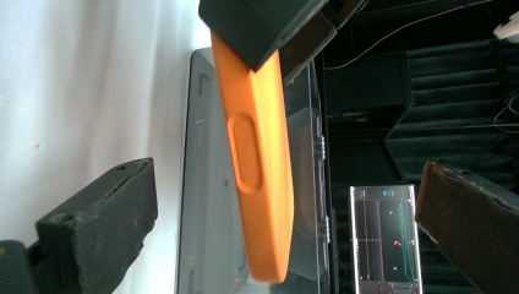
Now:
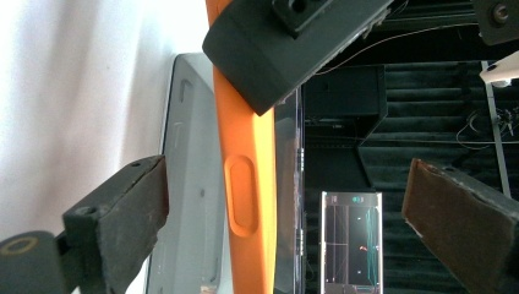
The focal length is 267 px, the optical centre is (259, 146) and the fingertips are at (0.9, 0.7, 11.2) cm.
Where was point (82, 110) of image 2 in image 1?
[109, 105]
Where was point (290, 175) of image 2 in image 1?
[309, 161]
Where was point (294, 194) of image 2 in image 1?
[316, 180]
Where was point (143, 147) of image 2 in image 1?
[167, 146]
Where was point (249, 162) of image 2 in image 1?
[249, 119]
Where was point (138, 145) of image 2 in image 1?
[162, 143]
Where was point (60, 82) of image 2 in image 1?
[88, 76]
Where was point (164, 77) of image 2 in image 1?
[183, 73]
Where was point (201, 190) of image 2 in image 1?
[225, 181]
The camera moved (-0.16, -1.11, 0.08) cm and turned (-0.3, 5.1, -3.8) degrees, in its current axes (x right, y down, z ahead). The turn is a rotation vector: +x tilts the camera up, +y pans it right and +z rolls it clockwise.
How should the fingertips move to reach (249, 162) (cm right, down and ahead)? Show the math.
In image 1: (249, 119)
Lens distortion: small
With the camera's turn undone = (249, 119) rotated by (0.3, -5.1, 3.8) degrees = (227, 116)
Disparity in y = 116 − 162 = -46 px
Pixels from centre = 116 − 146 = -30 px
Depth = (focal length × move down − pixels from centre × move ahead) / disparity = (267 × (-1.11) − (-30) × 0.08) / (-46) = (-296.37 − (-2.4)) / (-46) = -293.97 / (-46) = 6.4 cm
Right of the camera = (x − centre x) × depth / focal length = (249 − 259) × 6.4 / 267 = -0.2 cm
Down from the camera = (y − centre y) × depth / focal length = (162 − 146) × 6.4 / 267 = 0.4 cm
From the fingertips = (right, down, depth) − fingertips = (-0.2, 0.4, 6.4) − (0.9, 0.7, 11.2) = (-1.1, -0.3, -4.8) cm
Between the fingers? maybe
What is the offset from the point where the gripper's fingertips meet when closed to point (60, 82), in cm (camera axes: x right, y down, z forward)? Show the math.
In image 1: (88, 76)
Lens distortion: small
With the camera's turn undone = (88, 76) rotated by (0.3, -5.1, 3.8) degrees = (58, 57)
Disparity in y = 57 − 82 = -25 px
Pixels from centre = 57 − 146 = -89 px
Depth = (focal length × move down − pixels from centre × move ahead) / disparity = (267 × (-1.11) − (-89) × 0.08) / (-25) = (-296.37 − (-7.12)) / (-25) = -289.25 / (-25) = 11.6 cm
Right of the camera = (x − centre x) × depth / focal length = (60 − 259) × 11.6 / 267 = -8.6 cm
Down from the camera = (y − centre y) × depth / focal length = (82 − 146) × 11.6 / 267 = -2.8 cm
From the fingertips = (right, down, depth) − fingertips = (-8.6, -2.8, 11.6) − (0.9, 0.7, 11.2) = (-9.5, -3.5, 0.4) cm
Between the fingers? no
